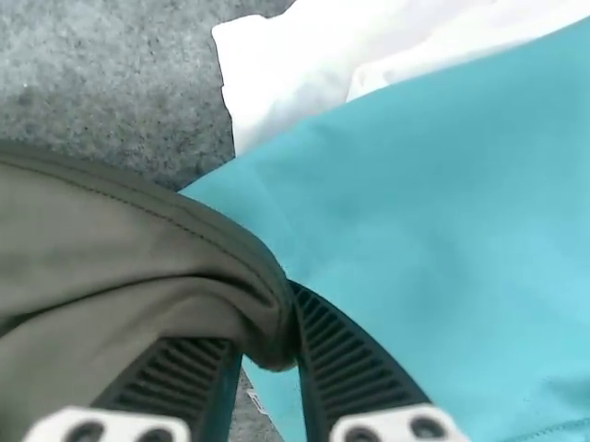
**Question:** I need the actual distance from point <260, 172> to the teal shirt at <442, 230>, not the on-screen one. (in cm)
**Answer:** 6.9 centimetres

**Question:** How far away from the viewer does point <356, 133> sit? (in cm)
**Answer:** 14.3 centimetres

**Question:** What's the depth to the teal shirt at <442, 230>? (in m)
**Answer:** 0.151 metres

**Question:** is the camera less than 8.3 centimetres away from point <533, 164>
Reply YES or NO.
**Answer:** NO

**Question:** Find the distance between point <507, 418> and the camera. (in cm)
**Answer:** 17.1 centimetres

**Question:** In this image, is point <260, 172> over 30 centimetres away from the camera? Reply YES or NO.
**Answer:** NO

